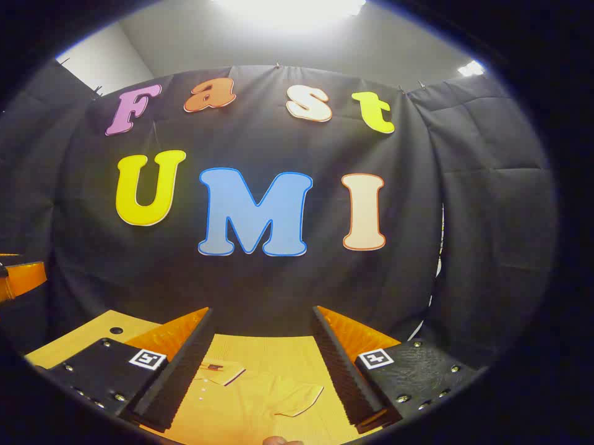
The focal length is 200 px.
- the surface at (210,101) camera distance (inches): 24.2
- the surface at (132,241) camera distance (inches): 20.6
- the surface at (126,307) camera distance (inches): 19.0
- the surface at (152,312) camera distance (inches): 20.9
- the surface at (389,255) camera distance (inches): 27.3
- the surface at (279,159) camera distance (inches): 24.8
